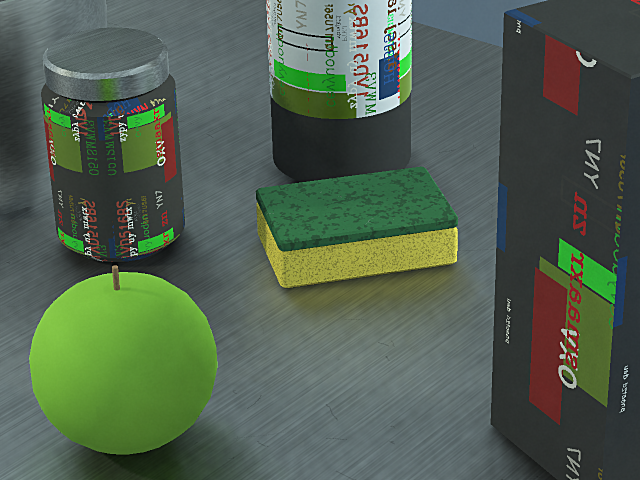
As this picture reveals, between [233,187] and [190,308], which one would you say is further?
[233,187]

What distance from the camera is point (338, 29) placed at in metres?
0.865

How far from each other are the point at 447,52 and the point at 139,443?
1.488 feet

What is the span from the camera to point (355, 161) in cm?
90.2

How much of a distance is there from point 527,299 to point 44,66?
27.6 centimetres

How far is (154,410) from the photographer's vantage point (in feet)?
2.206

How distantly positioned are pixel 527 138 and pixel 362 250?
0.638 feet

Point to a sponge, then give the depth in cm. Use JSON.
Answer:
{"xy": [356, 226], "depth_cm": 81.6}

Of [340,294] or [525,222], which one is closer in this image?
[525,222]

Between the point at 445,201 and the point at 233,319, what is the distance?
123mm

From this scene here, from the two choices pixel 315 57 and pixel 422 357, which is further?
pixel 315 57

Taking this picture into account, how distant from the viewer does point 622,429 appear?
2.132 feet

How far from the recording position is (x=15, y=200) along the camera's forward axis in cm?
89.1

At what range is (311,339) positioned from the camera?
2.558 ft

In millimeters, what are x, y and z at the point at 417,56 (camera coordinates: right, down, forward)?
(60, -113, 1058)

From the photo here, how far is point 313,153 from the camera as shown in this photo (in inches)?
35.53

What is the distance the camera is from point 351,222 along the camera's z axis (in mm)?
819

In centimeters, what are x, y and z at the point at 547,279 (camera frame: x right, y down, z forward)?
(8.7, 1.5, 65.1)
